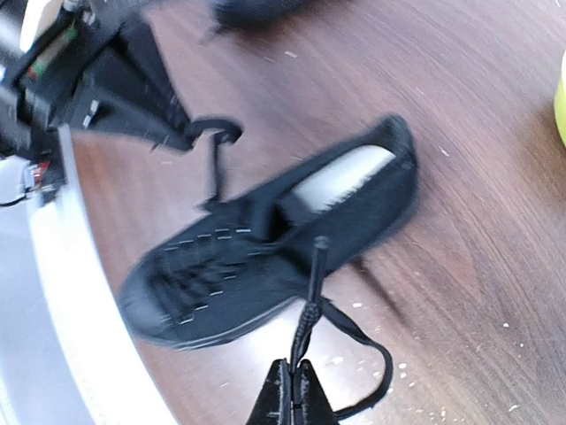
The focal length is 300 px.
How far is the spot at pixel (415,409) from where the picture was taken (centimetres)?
Approx. 16.6 centimetres
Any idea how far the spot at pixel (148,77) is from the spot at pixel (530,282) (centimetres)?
Approx. 26.6 centimetres
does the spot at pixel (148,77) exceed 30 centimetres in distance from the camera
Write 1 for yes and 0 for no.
0
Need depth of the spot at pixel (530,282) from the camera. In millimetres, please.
Approx. 157 millimetres
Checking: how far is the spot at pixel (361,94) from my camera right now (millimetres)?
Approx. 223 millimetres
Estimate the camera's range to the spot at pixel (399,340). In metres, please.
Approx. 0.181 metres
